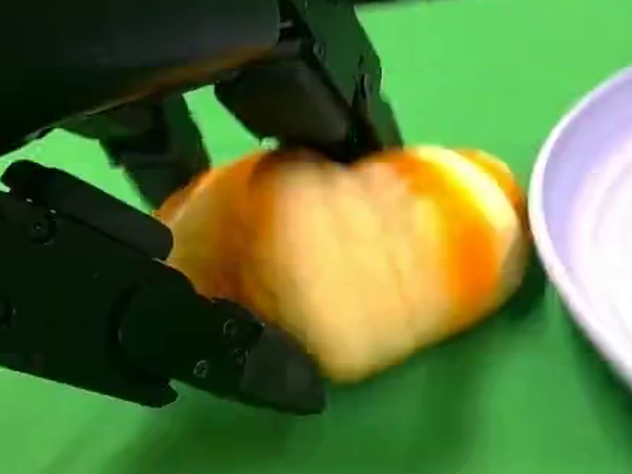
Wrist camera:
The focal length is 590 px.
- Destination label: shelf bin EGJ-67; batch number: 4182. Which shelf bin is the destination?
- The destination is shelf bin EGJ-67.
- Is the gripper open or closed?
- Partly open, around an object
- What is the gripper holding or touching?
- A brown and cream bread-like item
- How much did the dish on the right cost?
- I can't tell its price from the photo.
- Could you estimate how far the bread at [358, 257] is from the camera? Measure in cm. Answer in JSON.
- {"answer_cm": 13.4}
